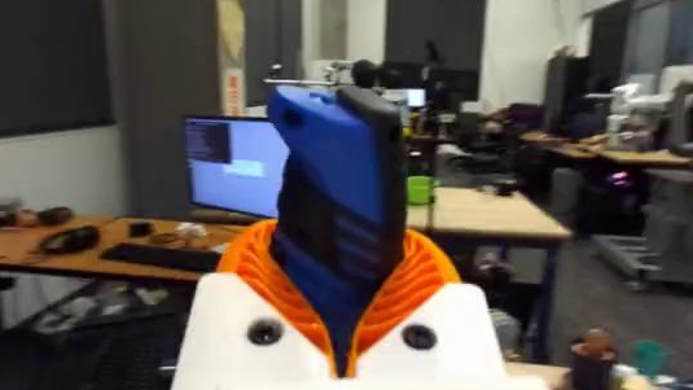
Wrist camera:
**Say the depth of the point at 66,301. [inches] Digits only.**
100.5

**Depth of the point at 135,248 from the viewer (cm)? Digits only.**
160.7

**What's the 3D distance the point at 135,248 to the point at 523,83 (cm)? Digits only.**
675.0

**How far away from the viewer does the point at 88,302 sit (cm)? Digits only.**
258.5

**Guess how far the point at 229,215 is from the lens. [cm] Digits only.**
207.4

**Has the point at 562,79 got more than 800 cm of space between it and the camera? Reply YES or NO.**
NO

